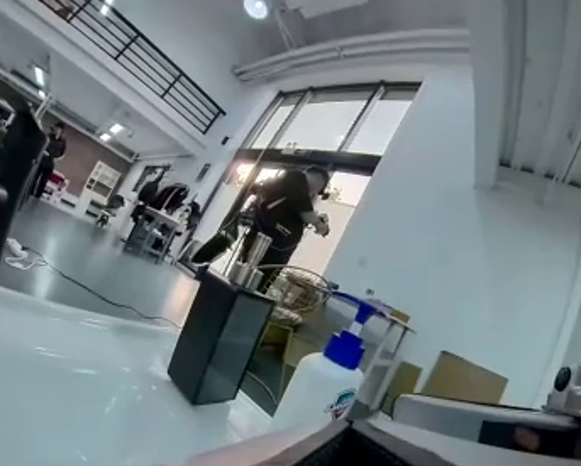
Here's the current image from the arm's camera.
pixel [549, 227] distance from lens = 5.1 feet
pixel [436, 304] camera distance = 6.2 feet
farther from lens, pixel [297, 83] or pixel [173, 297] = Pixel [297, 83]
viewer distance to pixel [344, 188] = 11.3 feet
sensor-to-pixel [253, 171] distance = 15.5 feet
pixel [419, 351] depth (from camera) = 5.9 feet
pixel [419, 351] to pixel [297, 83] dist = 17.9 feet
